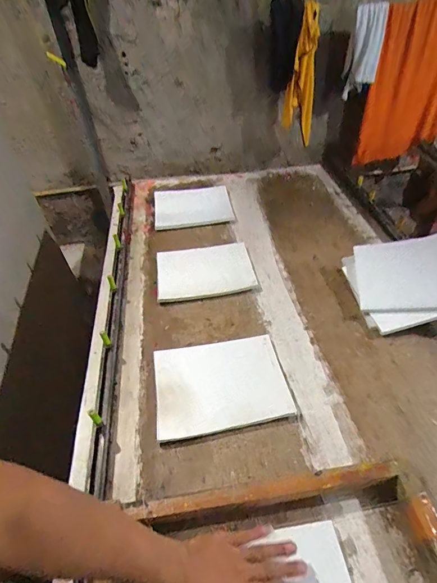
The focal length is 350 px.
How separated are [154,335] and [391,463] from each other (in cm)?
54.0

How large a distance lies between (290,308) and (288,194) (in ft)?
1.83

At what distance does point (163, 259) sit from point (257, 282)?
0.925 ft

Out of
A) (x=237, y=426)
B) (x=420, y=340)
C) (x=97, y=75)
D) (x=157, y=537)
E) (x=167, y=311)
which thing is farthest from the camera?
(x=97, y=75)

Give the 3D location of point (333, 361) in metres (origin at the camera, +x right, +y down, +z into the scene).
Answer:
(0.252, 0.153, 0.766)

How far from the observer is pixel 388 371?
28.62 inches

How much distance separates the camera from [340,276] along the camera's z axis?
94.1 centimetres

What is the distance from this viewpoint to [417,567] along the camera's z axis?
50.8 centimetres

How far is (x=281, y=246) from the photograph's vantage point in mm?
1066

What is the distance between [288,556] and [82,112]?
67.60 inches

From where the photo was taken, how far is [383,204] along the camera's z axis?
225.5cm

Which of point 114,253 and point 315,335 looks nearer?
point 315,335

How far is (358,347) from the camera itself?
0.78 meters

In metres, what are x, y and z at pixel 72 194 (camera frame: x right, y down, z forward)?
(-0.788, -0.522, 1.883)

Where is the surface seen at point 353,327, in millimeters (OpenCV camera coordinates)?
(316, 85, 821)

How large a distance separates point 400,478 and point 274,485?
0.661 ft

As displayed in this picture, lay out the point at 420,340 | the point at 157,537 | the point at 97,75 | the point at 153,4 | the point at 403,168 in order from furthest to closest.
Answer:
the point at 403,168
the point at 97,75
the point at 153,4
the point at 420,340
the point at 157,537

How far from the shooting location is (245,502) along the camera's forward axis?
1.802 ft

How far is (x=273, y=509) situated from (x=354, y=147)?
1.86 m

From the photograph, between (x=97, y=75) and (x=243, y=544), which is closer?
(x=243, y=544)

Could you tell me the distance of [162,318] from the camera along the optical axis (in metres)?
0.87

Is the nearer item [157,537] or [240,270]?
[157,537]

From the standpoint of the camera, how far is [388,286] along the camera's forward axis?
2.863ft
